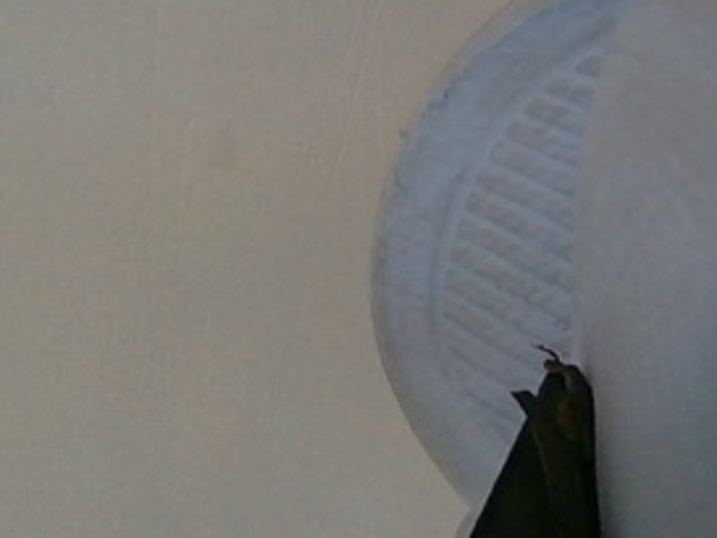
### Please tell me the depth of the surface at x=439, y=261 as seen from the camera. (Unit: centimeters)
13.6 cm

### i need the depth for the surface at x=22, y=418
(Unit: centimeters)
22.0 cm

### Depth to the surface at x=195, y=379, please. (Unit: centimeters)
22.9 cm

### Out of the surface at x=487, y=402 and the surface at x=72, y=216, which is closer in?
the surface at x=487, y=402

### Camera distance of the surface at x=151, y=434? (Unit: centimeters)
23.0 cm

